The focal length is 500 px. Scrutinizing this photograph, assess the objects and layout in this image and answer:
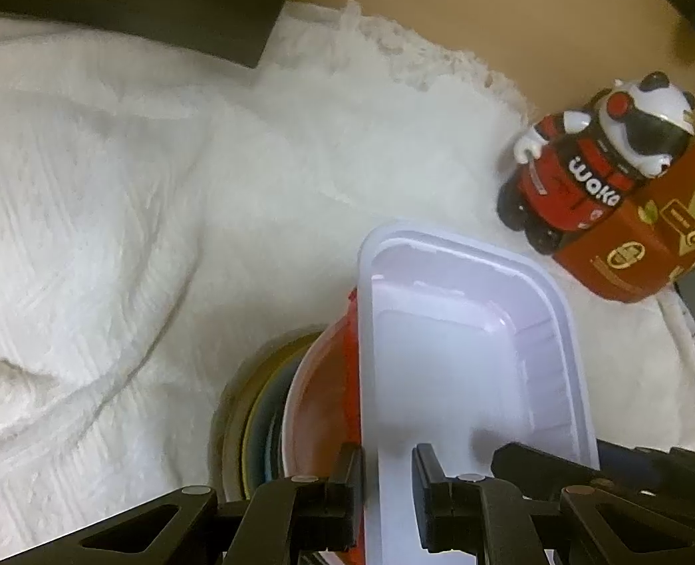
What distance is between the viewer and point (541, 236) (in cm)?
52.7

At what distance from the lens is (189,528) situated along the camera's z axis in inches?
2.89

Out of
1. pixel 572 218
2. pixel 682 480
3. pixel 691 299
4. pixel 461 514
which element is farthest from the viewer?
pixel 691 299

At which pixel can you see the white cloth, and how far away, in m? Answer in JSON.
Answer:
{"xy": [18, 230], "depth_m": 0.260}

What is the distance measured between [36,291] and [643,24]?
580 millimetres

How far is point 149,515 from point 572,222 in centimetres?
49.1

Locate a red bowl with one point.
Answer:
[327, 390]

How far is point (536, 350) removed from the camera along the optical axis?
22.3 cm

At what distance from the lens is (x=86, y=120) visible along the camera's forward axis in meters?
0.296

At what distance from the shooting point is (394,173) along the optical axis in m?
0.460

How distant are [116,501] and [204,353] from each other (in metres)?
0.110

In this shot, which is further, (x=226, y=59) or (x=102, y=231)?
(x=226, y=59)

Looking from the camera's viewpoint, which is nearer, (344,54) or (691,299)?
(344,54)

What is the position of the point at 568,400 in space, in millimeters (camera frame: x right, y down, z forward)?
(100, 52, 204)

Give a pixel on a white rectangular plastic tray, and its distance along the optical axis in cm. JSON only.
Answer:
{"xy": [450, 350], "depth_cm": 21.9}

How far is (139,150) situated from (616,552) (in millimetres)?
336

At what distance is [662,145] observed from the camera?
374 millimetres

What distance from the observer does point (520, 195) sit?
52.0 centimetres

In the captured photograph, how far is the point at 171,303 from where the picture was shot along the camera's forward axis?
1.006 feet

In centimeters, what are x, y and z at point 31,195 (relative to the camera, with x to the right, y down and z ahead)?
(-20.1, -6.0, 26.8)
